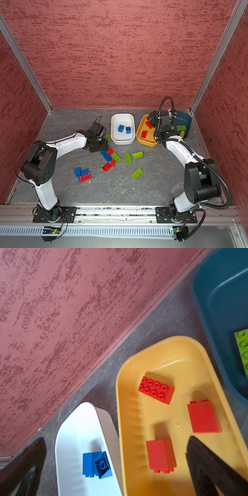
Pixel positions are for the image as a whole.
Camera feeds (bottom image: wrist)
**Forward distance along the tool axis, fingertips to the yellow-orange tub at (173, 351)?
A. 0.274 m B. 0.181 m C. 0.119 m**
B

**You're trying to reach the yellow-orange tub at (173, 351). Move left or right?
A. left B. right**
B

